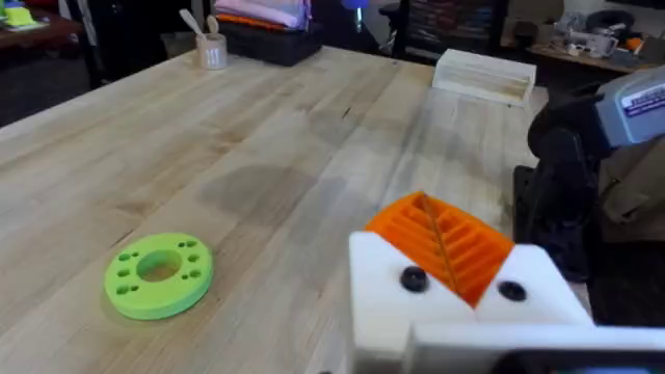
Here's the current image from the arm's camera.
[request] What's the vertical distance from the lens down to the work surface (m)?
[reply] 0.284 m
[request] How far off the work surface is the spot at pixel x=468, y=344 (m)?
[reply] 0.226 m
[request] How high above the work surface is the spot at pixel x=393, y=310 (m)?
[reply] 0.217 m
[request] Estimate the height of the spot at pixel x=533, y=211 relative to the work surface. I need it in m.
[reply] 0.031 m
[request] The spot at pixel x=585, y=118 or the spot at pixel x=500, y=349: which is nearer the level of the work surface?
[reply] the spot at pixel x=585, y=118
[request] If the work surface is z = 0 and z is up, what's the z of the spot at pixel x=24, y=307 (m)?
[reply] 0.000 m
